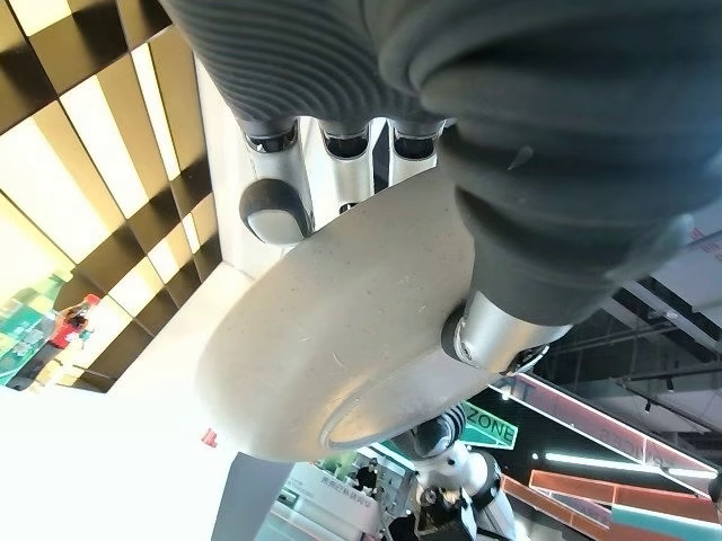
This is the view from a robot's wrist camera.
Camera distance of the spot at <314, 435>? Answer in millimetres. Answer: 134 mm, roughly.
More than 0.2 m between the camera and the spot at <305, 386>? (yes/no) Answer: No
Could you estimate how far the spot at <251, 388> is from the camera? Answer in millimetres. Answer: It's roughly 118 mm from the lens.
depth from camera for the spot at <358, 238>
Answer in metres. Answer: It's roughly 0.103 m from the lens.
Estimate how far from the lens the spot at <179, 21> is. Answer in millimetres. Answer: Depth: 67 mm.
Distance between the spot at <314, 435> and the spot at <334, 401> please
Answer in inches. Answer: My estimate is 1.0 in.
